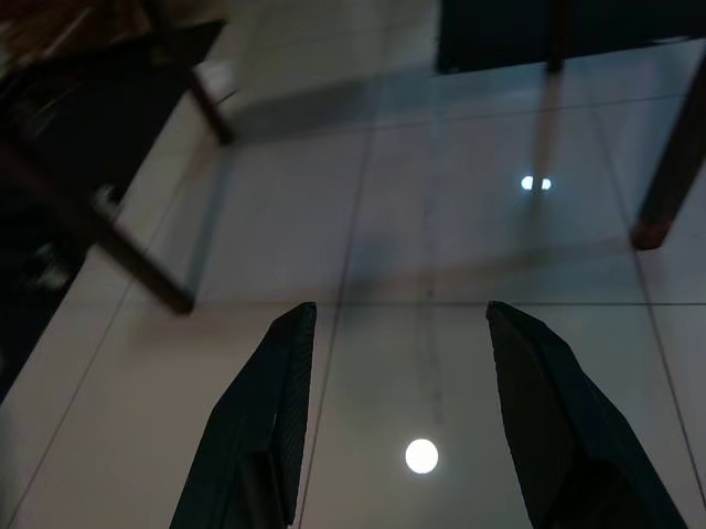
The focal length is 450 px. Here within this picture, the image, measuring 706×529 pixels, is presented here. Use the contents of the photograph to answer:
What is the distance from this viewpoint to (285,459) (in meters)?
0.073

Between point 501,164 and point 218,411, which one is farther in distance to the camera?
point 501,164

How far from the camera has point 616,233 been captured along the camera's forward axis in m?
0.801

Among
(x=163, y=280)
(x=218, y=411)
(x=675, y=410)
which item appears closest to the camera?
(x=218, y=411)

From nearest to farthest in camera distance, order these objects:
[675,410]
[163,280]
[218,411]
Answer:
1. [218,411]
2. [675,410]
3. [163,280]

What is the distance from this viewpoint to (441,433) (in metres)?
0.668

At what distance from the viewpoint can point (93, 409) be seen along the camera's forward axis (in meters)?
0.870

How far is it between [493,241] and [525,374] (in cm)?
79.7

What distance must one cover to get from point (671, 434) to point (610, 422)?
68.3cm

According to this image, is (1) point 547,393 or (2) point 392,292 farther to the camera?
(2) point 392,292

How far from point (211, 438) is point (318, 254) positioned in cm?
86.7

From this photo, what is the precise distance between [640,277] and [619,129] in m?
0.353

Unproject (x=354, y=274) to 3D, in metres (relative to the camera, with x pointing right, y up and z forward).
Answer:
(0.002, -0.029, 0.885)

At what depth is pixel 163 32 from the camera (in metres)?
1.056

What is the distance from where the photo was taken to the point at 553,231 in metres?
0.840

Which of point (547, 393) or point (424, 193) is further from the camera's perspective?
point (424, 193)

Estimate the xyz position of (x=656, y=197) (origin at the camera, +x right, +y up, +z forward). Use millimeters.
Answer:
(481, 99, 706)

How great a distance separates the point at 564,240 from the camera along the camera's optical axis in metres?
0.824

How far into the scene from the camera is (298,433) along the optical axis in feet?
0.280

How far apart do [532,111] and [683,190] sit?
0.435 metres

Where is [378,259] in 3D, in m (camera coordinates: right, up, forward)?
(0.050, 0.001, 0.887)

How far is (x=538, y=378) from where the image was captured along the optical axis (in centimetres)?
8.1

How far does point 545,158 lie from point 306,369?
37.62 inches
